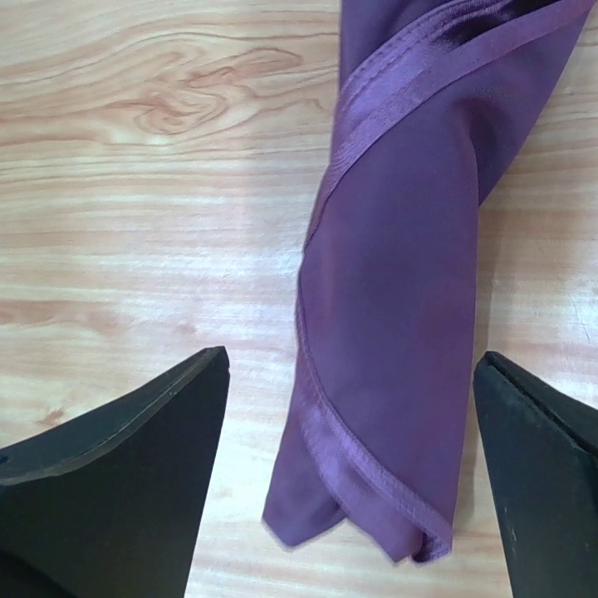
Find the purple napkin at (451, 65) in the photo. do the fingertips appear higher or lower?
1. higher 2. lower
2
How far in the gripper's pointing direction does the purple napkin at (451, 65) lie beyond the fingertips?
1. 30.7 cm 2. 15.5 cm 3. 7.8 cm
3
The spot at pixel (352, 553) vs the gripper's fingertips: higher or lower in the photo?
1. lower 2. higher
1
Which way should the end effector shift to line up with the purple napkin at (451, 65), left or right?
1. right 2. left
1
